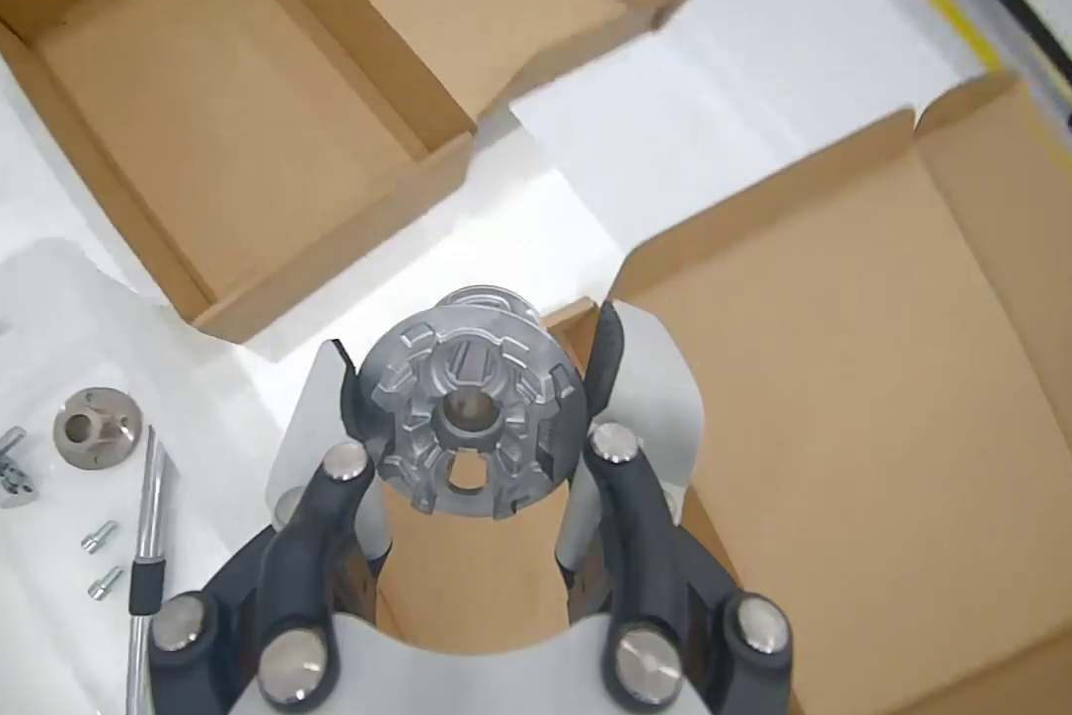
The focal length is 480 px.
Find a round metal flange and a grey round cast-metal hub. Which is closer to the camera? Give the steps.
Round metal flange: at (97, 429), depth: about 30.4 cm
Grey round cast-metal hub: at (474, 404), depth: about 11.5 cm
Depths: 11.5 < 30.4
Answer: grey round cast-metal hub
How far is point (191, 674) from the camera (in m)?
0.062
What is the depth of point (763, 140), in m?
1.001
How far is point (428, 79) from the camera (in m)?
0.322
